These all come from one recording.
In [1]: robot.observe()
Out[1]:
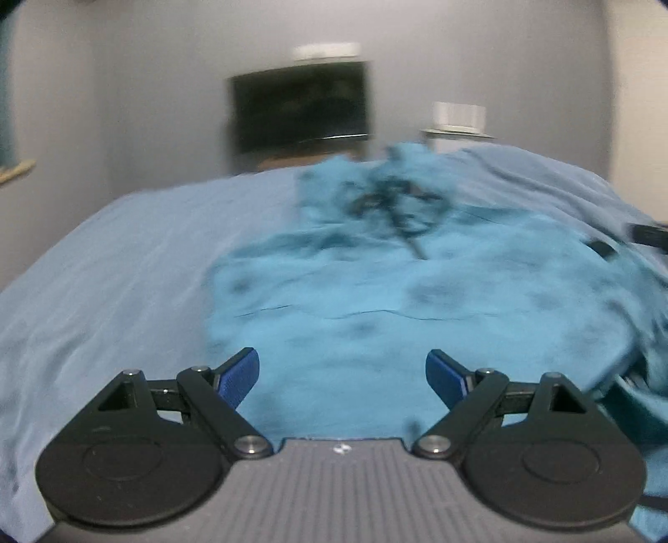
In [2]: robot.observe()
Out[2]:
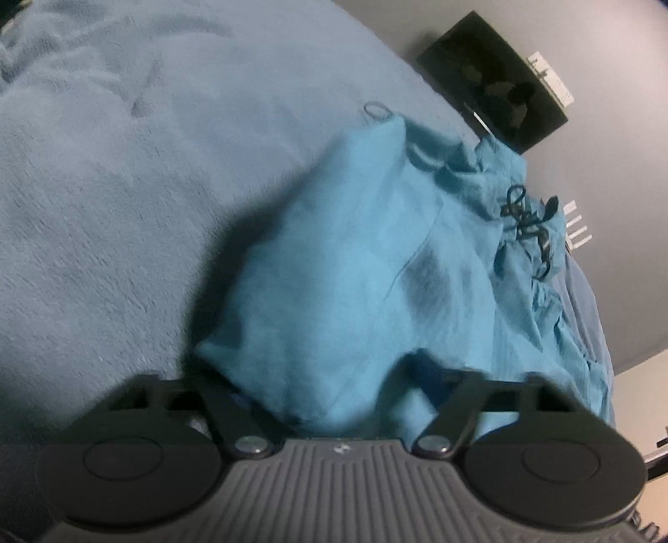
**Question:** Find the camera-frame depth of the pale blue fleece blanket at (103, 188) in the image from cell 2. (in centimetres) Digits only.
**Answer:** 10.0

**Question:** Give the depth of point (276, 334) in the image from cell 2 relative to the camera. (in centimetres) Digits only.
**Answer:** 10.2

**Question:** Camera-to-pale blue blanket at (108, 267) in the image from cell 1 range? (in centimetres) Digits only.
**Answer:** 44.0

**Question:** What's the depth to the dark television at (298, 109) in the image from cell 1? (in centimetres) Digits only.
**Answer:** 149.6

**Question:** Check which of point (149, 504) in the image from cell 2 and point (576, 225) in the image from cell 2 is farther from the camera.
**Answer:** point (576, 225) in the image from cell 2

